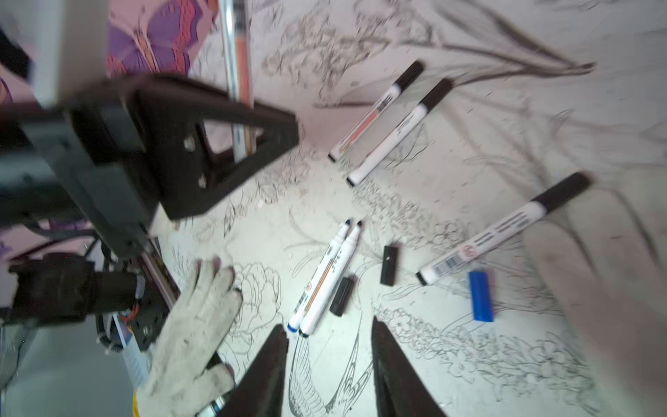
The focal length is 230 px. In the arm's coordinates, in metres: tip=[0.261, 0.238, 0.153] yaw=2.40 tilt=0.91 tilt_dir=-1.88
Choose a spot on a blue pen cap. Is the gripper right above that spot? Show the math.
Blue pen cap: pixel (483, 309)
Going straight down, the gripper lands at: (402, 313)
Gap right in the picture ≈ 0.063 m
Gap up in the picture ≈ 0.007 m
Picture right, in the arm's axes = (cos(yaw), sin(yaw)) = (cos(2.40), sin(2.40)) = (-0.737, 0.675)
Picture up, in the arm's axes = (-sin(yaw), cos(yaw)) = (-0.675, -0.737)
Move = gap right × picture right + gap up × picture up = 0.063 × (-0.737, 0.675) + 0.007 × (-0.675, -0.737) = (-0.051, 0.037) m
New position = tip + move = (0.261, 0.238) + (-0.051, 0.037) = (0.210, 0.275) m
Distance to move = √((-0.051)² + 0.037²) = 0.063 m
Lined up (within 0.02 m)? 0.063 ≥ 0.02, so no
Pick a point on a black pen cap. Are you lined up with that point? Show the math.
Black pen cap: pixel (573, 186)
Going straight down, the gripper lands at: (402, 313)
Gap right in the picture ≈ 0.133 m
Gap up in the picture ≈ 0.086 m
Picture right, in the arm's axes = (cos(yaw), sin(yaw)) = (cos(2.40), sin(2.40)) = (-0.737, 0.675)
Picture up, in the arm's axes = (-sin(yaw), cos(yaw)) = (-0.675, -0.737)
Move = gap right × picture right + gap up × picture up = 0.133 × (-0.737, 0.675) + 0.086 × (-0.675, -0.737) = (-0.156, 0.026) m
New position = tip + move = (0.261, 0.238) + (-0.156, 0.026) = (0.105, 0.264) m
Distance to move = √((-0.156)² + 0.026²) = 0.158 m
Lined up (within 0.02 m)? 0.158 ≥ 0.02, so no
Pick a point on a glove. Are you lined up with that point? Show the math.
Glove: pixel (598, 268)
Going straight down, the gripper lands at: (402, 313)
Gap right in the picture ≈ 0.133 m
Gap up in the picture ≈ 0.032 m
Picture right, in the arm's axes = (cos(yaw), sin(yaw)) = (cos(2.40), sin(2.40)) = (-0.737, 0.675)
Picture up, in the arm's axes = (-sin(yaw), cos(yaw)) = (-0.675, -0.737)
Move = gap right × picture right + gap up × picture up = 0.133 × (-0.737, 0.675) + 0.032 × (-0.675, -0.737) = (-0.120, 0.066) m
New position = tip + move = (0.261, 0.238) + (-0.120, 0.066) = (0.141, 0.304) m
Distance to move = √((-0.120)² + 0.066²) = 0.137 m
Lined up (within 0.02 m)? 0.137 ≥ 0.02, so no
